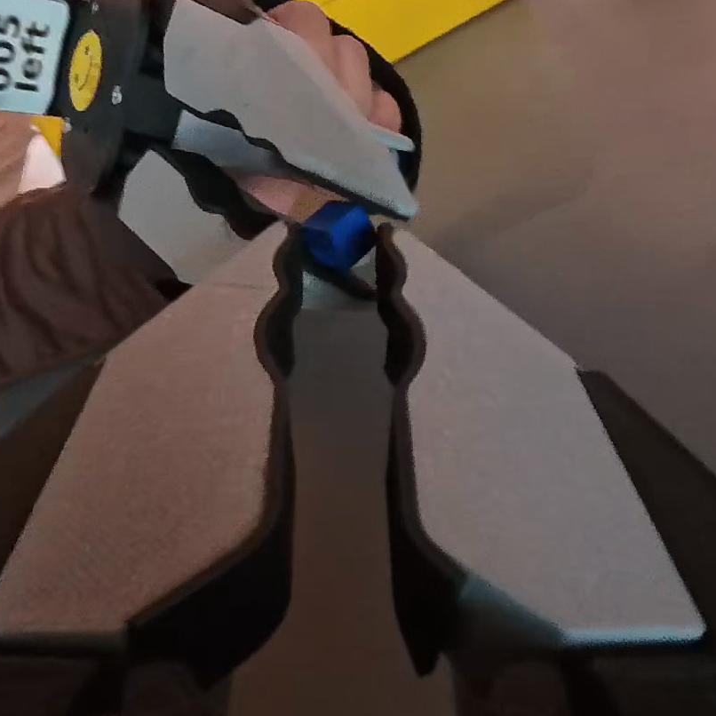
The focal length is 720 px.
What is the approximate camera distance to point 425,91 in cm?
36.3

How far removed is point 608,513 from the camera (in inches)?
3.07

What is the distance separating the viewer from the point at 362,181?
141 mm

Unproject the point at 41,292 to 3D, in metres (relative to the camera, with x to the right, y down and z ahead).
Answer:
(-0.156, -0.034, 0.345)

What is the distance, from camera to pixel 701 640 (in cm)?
6.7

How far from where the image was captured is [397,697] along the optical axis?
0.605ft

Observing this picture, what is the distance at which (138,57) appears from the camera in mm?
197

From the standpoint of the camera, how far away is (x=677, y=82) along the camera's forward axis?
10.75 inches

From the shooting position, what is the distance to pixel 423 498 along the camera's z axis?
7.8 centimetres

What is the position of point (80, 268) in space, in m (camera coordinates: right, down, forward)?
(-0.134, -0.045, 0.337)

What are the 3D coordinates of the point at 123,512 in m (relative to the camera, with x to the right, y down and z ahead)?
(-0.025, 0.016, 0.076)

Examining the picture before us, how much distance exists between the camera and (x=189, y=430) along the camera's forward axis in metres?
0.086
